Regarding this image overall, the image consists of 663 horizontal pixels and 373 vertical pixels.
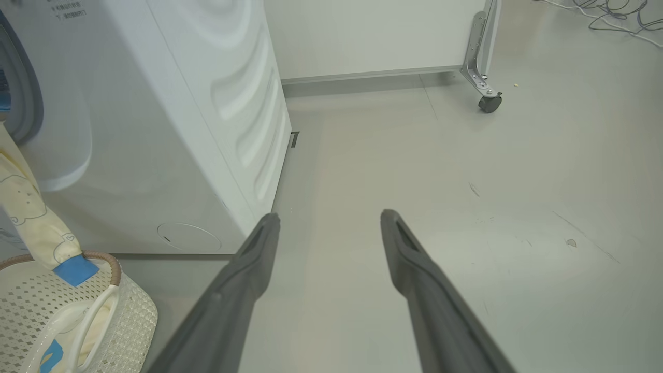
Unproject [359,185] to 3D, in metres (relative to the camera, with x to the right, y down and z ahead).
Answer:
(0.065, -0.002, 0.616)

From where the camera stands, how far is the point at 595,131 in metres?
0.662

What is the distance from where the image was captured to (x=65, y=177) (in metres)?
0.354

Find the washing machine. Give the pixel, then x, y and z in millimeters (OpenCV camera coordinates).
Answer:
(155, 130), at (-190, -61, 273)

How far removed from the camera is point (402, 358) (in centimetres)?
37.7

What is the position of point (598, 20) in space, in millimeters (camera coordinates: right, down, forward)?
(1326, -829, 1199)

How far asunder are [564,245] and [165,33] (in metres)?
0.683

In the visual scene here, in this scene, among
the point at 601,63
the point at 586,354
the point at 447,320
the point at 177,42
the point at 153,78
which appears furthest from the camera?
the point at 601,63

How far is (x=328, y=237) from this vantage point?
0.529 m

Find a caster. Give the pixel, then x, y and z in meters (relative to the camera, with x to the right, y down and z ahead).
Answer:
(489, 100), at (0.454, -0.248, 0.736)

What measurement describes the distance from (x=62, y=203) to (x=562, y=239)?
860 mm

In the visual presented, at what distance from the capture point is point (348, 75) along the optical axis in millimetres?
864

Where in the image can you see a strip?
(26,207)

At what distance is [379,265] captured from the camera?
18.79 inches

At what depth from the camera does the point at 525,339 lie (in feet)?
1.230

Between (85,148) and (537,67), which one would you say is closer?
(85,148)

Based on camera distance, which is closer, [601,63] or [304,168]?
[304,168]

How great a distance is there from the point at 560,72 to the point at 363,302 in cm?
106.4

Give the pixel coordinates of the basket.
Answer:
(129, 311)

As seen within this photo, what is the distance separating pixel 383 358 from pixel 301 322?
137mm

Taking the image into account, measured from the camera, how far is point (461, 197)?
0.564 metres
